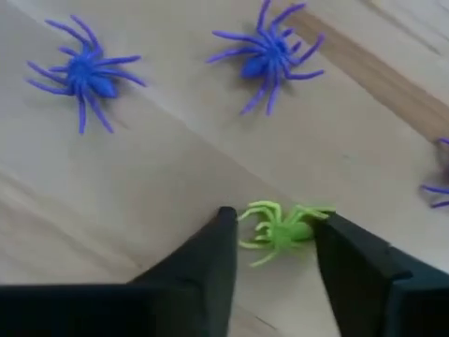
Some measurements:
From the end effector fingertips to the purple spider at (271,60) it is 5 centimetres.
